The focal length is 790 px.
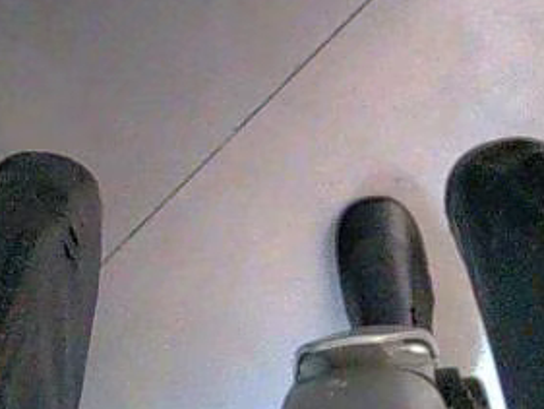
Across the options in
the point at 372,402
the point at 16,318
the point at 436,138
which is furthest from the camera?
the point at 436,138

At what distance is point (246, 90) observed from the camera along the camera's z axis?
2.133ft

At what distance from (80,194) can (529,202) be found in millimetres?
51

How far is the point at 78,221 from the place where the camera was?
0.299ft

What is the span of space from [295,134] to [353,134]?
0.047m

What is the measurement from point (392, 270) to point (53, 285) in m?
0.552

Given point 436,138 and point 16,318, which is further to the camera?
point 436,138

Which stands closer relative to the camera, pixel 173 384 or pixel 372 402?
pixel 372 402

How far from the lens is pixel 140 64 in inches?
26.20

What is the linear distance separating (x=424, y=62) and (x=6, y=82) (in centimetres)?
36.8

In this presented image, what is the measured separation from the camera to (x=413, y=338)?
1.276 ft

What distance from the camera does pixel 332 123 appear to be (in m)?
0.640

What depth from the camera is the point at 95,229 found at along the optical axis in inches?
4.04

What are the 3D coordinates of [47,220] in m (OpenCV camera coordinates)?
(-0.023, 0.002, 0.081)

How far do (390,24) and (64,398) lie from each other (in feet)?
1.888

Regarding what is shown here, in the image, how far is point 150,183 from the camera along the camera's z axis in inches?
26.70

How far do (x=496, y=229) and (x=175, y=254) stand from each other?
59.9 centimetres

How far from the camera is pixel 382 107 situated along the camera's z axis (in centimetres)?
63.1

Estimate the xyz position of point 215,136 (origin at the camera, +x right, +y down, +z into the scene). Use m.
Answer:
(-0.048, -0.057, 0.661)

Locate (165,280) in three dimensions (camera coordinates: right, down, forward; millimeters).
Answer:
(-94, 65, 686)

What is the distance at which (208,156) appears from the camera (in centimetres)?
66.4

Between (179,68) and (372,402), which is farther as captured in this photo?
(179,68)

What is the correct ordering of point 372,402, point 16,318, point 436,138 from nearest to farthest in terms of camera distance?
point 16,318, point 372,402, point 436,138
